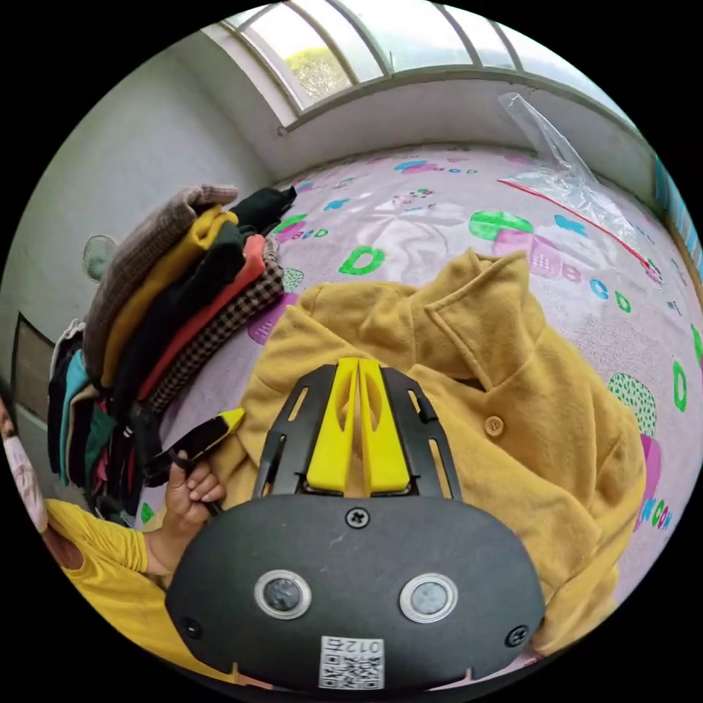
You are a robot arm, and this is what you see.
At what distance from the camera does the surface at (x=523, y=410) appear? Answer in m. 0.147m or so.
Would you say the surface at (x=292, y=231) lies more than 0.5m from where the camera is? Yes
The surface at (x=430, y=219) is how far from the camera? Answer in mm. Looks like 381mm.
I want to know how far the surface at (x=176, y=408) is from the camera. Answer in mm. It's roughly 418mm from the lens.
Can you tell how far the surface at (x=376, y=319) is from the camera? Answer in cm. I'd estimate 25.8cm.
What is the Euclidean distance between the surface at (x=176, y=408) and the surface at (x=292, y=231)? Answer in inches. approx 26.0in
